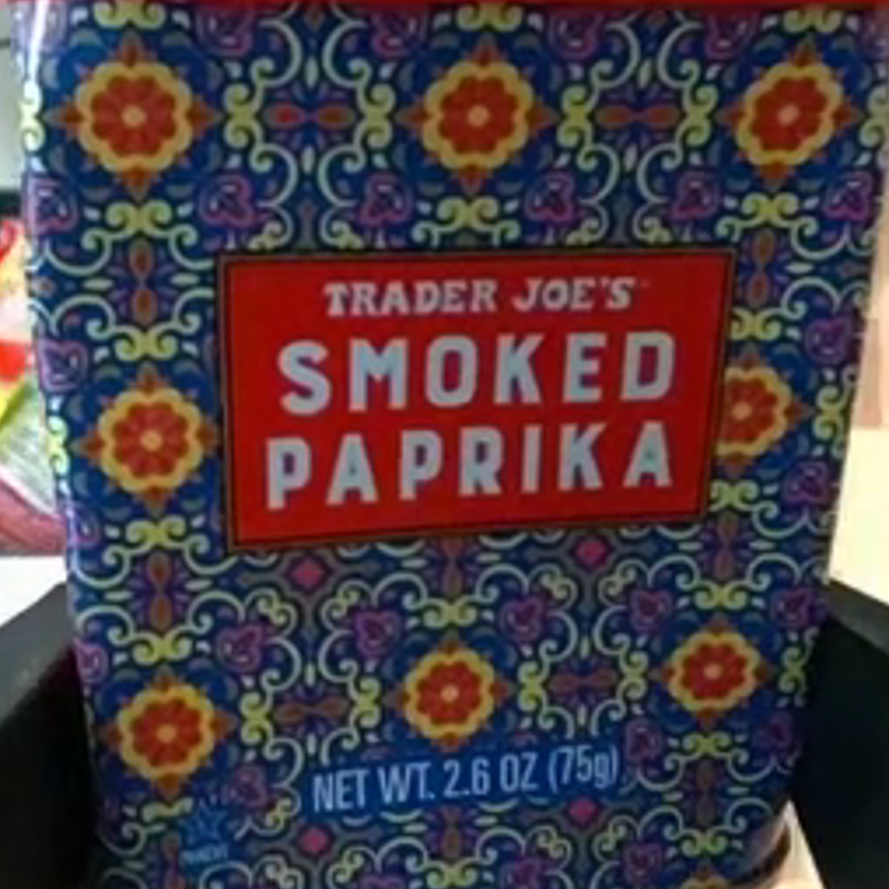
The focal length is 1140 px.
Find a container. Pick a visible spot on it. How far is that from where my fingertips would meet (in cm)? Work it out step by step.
Where the fingertips would meet: pixel (433, 625), depth ≈ 11.0 cm
Container: pixel (453, 120), depth ≈ 7.2 cm
Forward = object depth - fingertip depth = 7.2 - 11.0 = -3.8 cm
Right of the fingertips ≈ -0.2 cm
Down from the fingertips ≈ -3.8 cm
Total distance = sqrt(forward^2 + right^2 + down^2) = sqrt((-3.8)^2 + (-0.2)^2 + (-3.8)^2) = 5.4 cm
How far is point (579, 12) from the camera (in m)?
0.071
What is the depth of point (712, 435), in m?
0.082
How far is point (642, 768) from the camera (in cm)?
9.0
